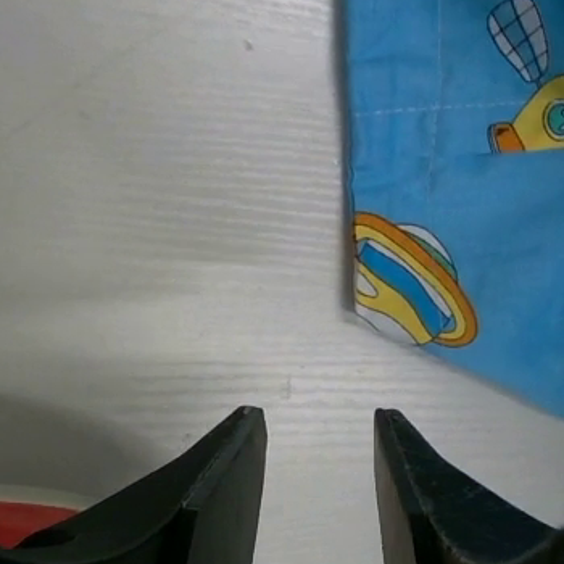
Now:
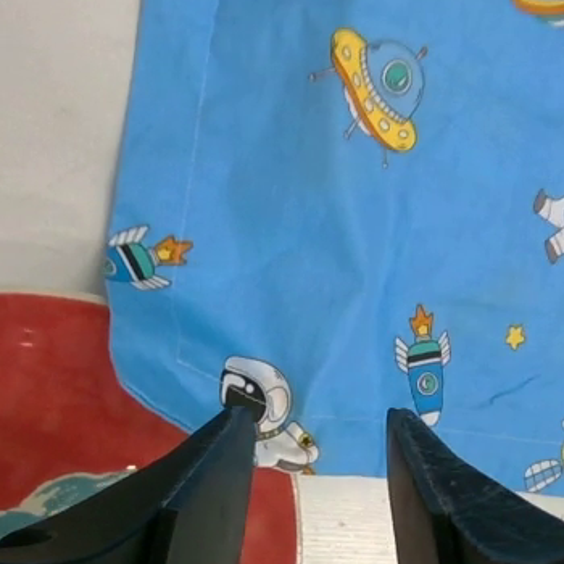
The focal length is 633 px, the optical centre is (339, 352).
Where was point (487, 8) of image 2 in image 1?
out of view
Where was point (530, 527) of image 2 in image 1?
on the gripper
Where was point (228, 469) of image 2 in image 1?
on the gripper
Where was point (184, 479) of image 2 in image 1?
on the gripper
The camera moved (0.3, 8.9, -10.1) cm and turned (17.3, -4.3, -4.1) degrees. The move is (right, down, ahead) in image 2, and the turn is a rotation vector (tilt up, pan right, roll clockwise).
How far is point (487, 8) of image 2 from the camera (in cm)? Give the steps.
Match in image 1: out of view, so can't triangulate
Estimated depth: about 28.4 cm
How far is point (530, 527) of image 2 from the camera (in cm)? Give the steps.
Match in image 1: it moves with the camera, so can't triangulate
Estimated depth: about 7.8 cm
